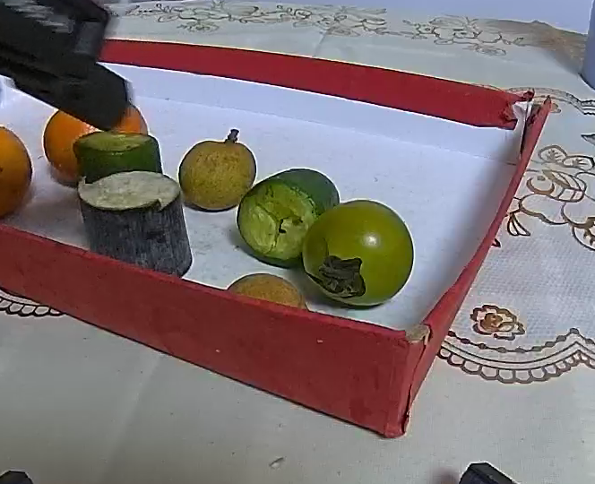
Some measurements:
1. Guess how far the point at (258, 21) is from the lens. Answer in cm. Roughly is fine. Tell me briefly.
Measured from the camera, the point at (258, 21) is 57cm away.
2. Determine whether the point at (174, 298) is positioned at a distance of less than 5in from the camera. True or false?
false
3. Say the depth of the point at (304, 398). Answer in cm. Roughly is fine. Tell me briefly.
The point at (304, 398) appears at a camera distance of 18cm.
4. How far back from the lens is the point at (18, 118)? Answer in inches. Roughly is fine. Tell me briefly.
In camera coordinates, the point at (18, 118) has a depth of 14in.
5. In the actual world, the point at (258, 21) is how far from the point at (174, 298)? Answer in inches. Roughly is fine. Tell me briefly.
Between the point at (258, 21) and the point at (174, 298), the distance is 18in.
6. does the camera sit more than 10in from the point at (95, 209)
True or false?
false
